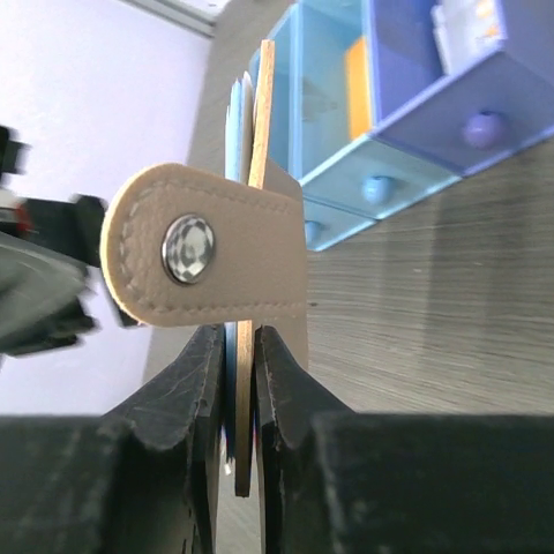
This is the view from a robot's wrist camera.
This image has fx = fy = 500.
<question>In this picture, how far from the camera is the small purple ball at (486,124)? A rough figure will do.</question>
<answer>Close to 10 inches.</answer>
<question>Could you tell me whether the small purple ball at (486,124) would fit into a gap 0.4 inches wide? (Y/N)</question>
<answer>N</answer>
